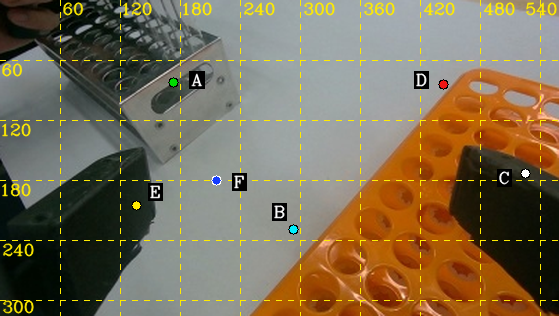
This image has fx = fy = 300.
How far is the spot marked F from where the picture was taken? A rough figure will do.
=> Approximately 26 cm
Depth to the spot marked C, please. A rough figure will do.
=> Approximately 7 cm
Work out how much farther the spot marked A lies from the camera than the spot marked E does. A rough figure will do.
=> Approximately 17 cm
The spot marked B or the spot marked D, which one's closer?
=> The spot marked B
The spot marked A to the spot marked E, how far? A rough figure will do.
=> Approximately 19 cm
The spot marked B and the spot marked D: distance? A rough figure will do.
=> Approximately 20 cm
